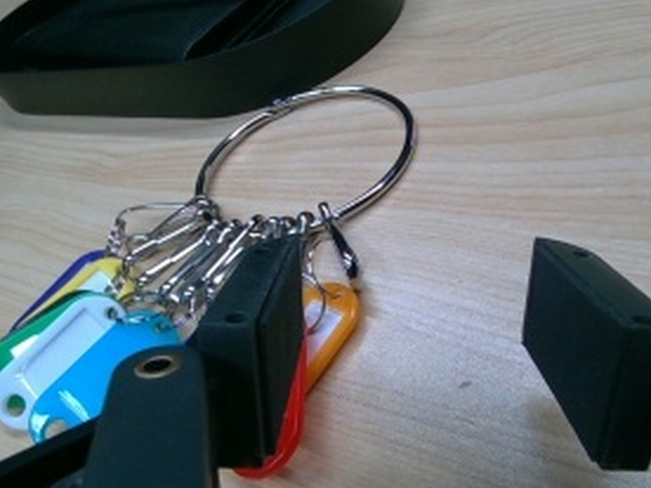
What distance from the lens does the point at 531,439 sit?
10.8 cm

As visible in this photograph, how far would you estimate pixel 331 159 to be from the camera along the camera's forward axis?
19.9 cm

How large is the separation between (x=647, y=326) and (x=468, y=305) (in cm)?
7.1

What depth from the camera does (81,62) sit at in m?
0.317

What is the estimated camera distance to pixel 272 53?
22.2cm

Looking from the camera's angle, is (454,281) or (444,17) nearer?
(454,281)

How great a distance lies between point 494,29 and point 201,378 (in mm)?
208

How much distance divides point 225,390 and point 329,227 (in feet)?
0.321

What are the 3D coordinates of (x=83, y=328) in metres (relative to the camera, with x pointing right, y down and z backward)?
(-0.072, 0.026, -0.161)

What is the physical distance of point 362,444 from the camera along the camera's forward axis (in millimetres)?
122

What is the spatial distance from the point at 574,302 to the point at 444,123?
123 mm

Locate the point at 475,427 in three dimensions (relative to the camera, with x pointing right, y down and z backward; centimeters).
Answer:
(3.5, 4.3, -11.4)

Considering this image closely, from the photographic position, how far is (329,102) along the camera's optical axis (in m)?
0.226

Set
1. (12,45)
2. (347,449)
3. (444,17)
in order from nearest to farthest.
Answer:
(347,449)
(444,17)
(12,45)

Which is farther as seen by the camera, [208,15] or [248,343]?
[208,15]

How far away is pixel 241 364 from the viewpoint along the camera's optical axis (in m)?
0.073

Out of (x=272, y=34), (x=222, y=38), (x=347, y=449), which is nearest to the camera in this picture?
(x=347, y=449)

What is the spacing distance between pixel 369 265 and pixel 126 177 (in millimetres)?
139

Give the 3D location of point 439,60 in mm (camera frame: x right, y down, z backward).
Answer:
(49, -79, -218)

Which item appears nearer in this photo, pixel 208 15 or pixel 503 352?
pixel 503 352

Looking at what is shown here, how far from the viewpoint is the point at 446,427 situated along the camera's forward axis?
0.383 ft

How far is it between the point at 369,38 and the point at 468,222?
125mm

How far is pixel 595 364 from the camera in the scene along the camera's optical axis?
7.2 cm
